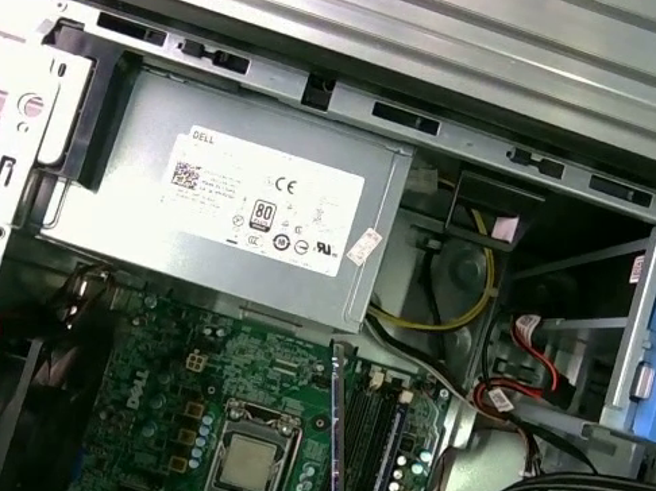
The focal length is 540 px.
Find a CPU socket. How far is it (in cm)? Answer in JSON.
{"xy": [251, 452], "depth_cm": 34.9}
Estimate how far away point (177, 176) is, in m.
0.214
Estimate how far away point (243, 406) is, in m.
0.351
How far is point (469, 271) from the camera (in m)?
0.375
